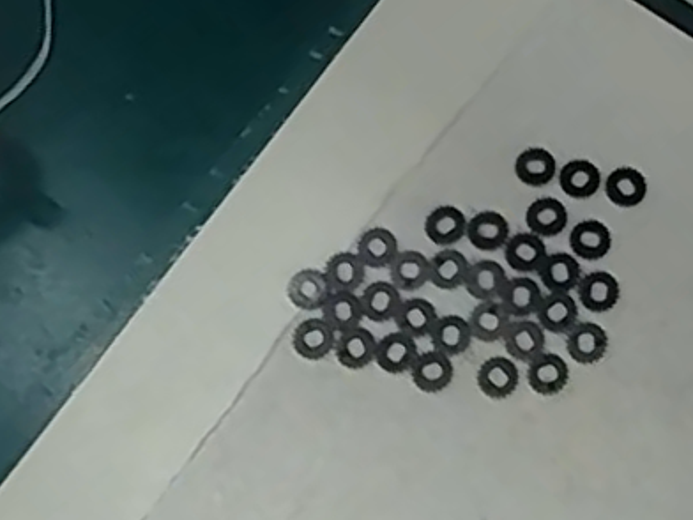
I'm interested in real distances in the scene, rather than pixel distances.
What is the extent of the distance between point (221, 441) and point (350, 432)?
0.033m

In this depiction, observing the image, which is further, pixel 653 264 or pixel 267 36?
pixel 267 36

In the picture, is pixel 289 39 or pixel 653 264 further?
pixel 289 39

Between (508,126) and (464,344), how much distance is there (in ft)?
0.196

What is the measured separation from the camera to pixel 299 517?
0.845ft

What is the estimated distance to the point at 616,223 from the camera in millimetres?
258

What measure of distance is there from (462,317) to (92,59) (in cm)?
12.6

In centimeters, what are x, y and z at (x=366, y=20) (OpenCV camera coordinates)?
(0.6, -6.7, 28.3)

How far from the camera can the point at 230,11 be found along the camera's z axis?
0.954 feet

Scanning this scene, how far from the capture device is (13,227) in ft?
0.935

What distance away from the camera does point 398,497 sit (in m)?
0.255

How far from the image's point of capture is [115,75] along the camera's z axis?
289mm

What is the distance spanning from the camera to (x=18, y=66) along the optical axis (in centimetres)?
29.3

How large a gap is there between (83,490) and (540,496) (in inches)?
4.53

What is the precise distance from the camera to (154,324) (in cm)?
27.3

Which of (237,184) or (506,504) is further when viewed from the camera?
(237,184)

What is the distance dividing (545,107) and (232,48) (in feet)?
0.292

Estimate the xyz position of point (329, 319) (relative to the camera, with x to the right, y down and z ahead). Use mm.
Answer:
(-4, 15, 266)

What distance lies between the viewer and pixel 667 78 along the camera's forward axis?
26.6 centimetres

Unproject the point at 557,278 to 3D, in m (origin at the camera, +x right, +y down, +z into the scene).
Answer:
(0.055, 0.005, 0.258)
